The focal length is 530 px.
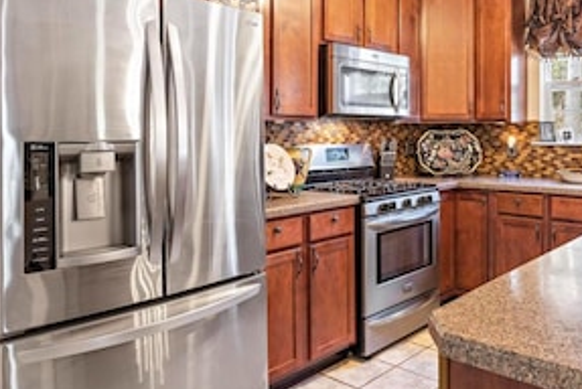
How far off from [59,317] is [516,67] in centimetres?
323

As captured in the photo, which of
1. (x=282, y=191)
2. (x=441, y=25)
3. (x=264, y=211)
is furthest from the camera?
(x=441, y=25)

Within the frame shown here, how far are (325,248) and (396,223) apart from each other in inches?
20.7

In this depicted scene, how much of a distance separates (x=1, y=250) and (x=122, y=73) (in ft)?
2.04

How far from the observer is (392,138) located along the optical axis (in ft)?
13.1

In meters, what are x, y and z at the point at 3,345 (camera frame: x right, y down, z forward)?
(-0.79, 0.41, 1.73)

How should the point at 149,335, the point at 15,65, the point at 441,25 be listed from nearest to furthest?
the point at 15,65 → the point at 149,335 → the point at 441,25

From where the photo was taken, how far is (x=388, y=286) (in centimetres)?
310

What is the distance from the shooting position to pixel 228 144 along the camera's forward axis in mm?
2118

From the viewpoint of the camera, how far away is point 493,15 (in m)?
3.59

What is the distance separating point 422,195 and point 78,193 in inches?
81.2

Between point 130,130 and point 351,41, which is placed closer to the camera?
point 130,130

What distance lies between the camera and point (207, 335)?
2.12 meters

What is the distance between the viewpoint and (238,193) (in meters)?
2.17

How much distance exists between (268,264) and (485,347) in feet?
5.68

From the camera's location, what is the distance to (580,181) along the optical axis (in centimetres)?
330

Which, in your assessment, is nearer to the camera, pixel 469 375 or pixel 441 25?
pixel 469 375

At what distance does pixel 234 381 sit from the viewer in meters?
2.23

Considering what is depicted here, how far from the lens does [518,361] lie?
834 mm

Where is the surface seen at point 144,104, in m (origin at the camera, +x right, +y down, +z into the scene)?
(-0.47, -0.32, 1.87)

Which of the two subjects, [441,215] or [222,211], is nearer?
[222,211]

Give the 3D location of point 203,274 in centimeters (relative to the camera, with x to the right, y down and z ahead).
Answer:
(-30, 28, 210)

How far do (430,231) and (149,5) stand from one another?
7.31ft
